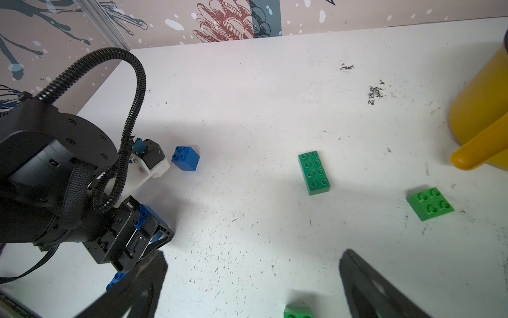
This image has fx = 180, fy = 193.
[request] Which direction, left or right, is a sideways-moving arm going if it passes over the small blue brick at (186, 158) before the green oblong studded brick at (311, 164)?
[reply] right
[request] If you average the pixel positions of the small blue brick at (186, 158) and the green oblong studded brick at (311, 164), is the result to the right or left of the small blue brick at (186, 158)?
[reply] right
